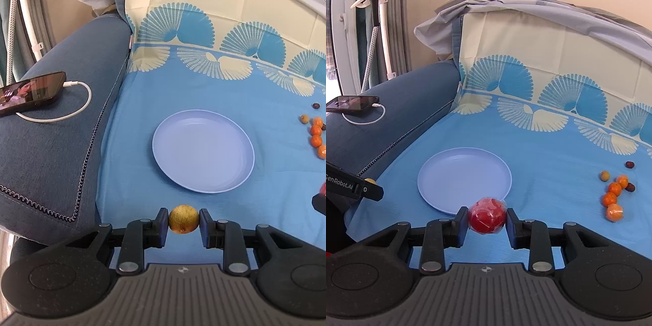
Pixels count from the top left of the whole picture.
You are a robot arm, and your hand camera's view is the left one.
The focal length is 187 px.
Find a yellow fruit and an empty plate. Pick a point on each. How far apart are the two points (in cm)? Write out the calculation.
Yellow fruit: pixel (184, 219), depth ≈ 13.1 cm
Empty plate: pixel (203, 151), depth ≈ 37.0 cm
Difference across the image ≈ 7.9 cm
Depth difference = 37.0 - 13.1 = 23.9 cm
Straight-line distance = √(difference across the image² + depth difference²) = √(7.9² + 23.9²) = 25.2 cm
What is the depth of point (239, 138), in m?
0.384
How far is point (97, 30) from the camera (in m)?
0.371
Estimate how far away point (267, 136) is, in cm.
42.2
